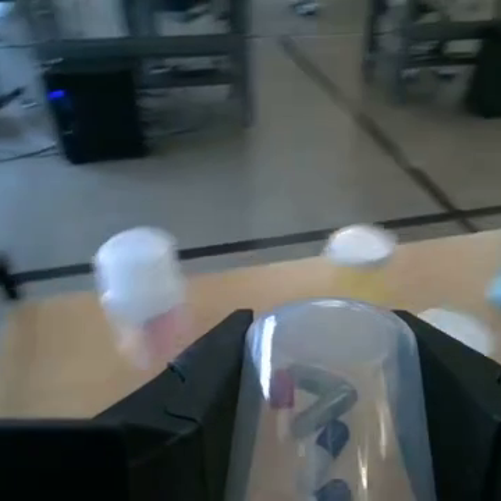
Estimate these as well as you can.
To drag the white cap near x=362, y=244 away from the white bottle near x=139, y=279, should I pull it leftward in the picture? no
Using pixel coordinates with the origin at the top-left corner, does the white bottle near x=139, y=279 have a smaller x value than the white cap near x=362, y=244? yes
